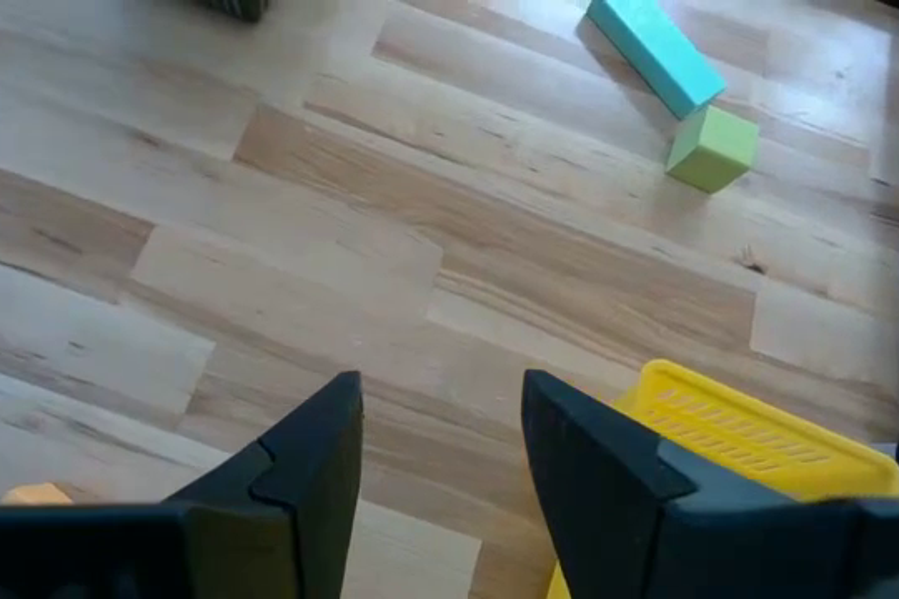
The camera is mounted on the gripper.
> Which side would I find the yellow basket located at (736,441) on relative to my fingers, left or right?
right
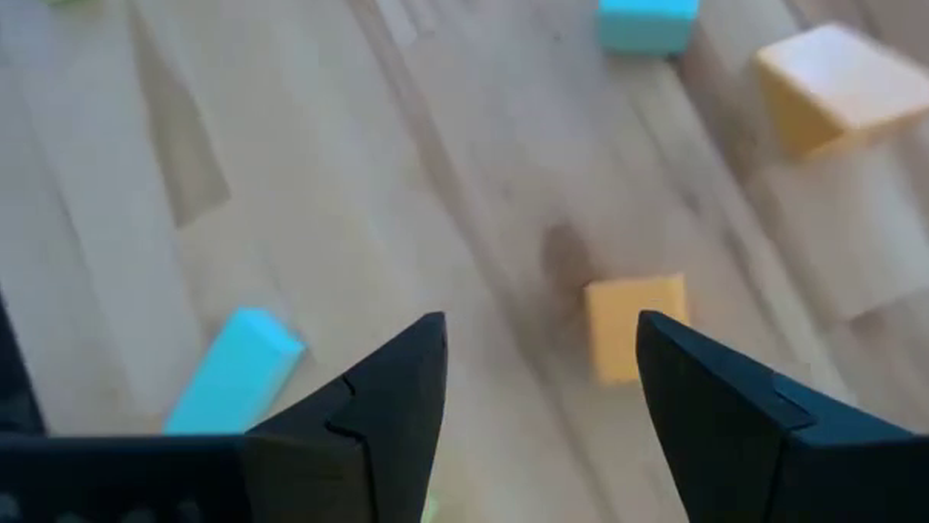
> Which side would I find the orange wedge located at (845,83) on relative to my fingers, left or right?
right
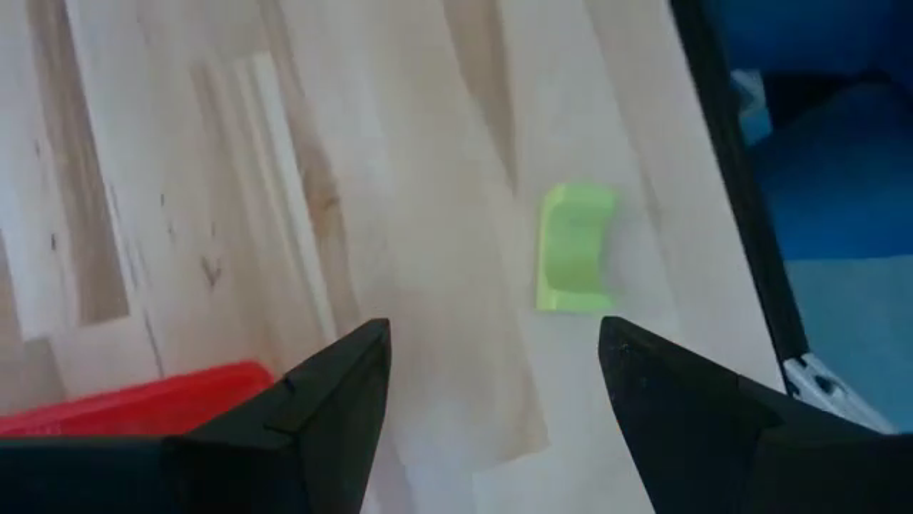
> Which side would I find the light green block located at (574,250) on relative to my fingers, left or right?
right
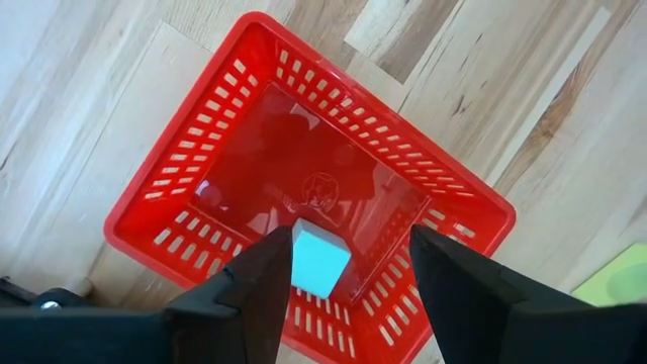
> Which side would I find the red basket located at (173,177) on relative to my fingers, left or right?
left
